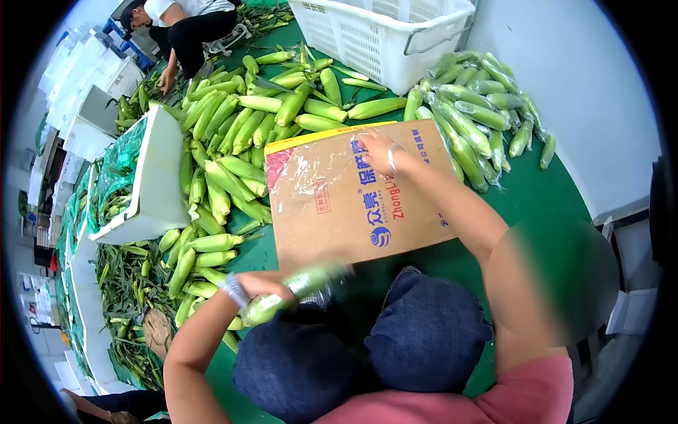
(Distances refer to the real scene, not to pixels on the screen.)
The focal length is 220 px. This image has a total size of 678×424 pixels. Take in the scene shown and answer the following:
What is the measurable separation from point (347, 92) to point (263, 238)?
629 mm

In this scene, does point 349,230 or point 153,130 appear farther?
point 153,130

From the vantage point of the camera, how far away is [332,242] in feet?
1.459

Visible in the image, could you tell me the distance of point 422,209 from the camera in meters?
0.430

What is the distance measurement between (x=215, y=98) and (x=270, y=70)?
33.0 cm

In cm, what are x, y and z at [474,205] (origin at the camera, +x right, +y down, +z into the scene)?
(20.6, -1.0, 27.8)

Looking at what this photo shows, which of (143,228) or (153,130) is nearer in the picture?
(153,130)

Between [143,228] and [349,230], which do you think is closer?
[349,230]

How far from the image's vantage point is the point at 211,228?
2.225 feet

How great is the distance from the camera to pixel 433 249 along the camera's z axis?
60.8cm

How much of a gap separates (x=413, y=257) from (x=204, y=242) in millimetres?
668

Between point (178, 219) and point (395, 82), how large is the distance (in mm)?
951

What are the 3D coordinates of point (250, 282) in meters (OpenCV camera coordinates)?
(-0.145, 0.119, 0.333)

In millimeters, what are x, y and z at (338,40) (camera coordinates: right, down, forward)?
(7, -658, 640)

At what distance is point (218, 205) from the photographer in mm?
638

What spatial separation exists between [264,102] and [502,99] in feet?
2.918

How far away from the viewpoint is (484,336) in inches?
6.02

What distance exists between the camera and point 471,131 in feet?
1.670

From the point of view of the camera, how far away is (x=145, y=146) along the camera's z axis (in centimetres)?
49.6

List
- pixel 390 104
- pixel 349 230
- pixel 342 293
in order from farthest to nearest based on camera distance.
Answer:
1. pixel 390 104
2. pixel 342 293
3. pixel 349 230

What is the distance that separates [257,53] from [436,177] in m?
1.176

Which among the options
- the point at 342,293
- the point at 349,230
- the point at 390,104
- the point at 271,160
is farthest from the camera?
the point at 390,104

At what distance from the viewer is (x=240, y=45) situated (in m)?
0.977
